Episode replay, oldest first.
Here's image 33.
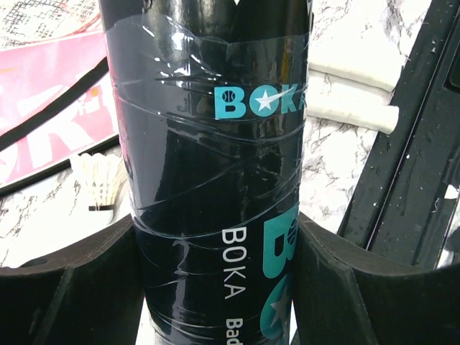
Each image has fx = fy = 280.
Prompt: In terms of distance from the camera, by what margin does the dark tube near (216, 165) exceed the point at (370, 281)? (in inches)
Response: Along the optical axis, the dark tube near (216, 165) is offset behind the point at (370, 281) by 1.0 inches.

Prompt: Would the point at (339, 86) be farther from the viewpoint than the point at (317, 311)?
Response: Yes

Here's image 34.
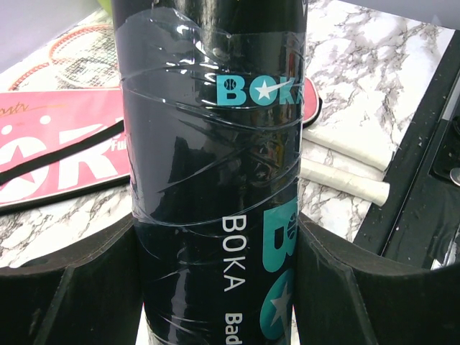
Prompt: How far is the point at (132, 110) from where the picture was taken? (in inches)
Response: The scene depth at the point at (132, 110) is 3.4 inches.

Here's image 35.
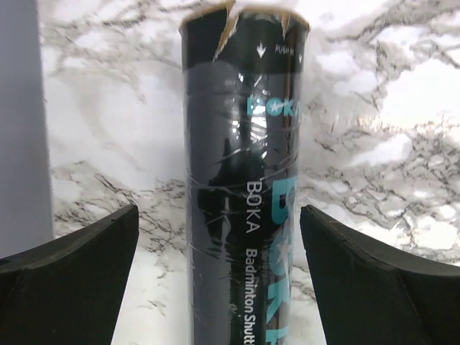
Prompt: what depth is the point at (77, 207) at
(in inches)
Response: The camera sees the point at (77, 207) at a depth of 8.7 inches.

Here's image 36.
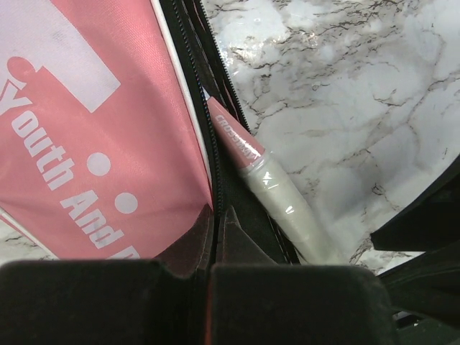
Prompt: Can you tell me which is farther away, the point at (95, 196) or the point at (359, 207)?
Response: Of the point at (95, 196) and the point at (359, 207), the one with the larger depth is the point at (359, 207).

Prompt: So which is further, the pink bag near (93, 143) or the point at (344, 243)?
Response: Between the pink bag near (93, 143) and the point at (344, 243), the more distant from the lens is the point at (344, 243).

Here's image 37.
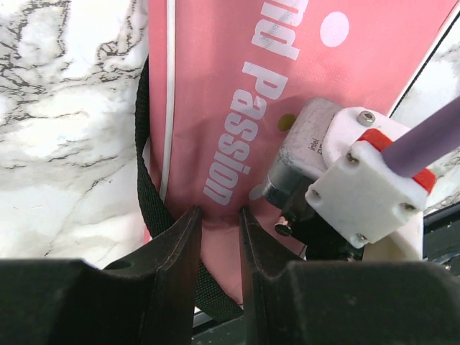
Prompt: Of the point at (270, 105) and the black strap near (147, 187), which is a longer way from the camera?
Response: Of the point at (270, 105) and the black strap near (147, 187), the one with the larger depth is the black strap near (147, 187).

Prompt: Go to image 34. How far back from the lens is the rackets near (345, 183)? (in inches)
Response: From where the picture was taken, the rackets near (345, 183) are about 14.1 inches away.

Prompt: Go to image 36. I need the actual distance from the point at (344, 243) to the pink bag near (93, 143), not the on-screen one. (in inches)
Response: A string stretched from the point at (344, 243) to the pink bag near (93, 143) would measure 8.0 inches.

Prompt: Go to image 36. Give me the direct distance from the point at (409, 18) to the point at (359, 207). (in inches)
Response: The vector from the point at (409, 18) to the point at (359, 207) has a length of 5.7 inches.

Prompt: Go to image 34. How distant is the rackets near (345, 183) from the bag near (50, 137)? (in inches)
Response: The distance separating the bag near (50, 137) and the rackets near (345, 183) is roughly 17.1 inches.

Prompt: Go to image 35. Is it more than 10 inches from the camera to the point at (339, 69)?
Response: No

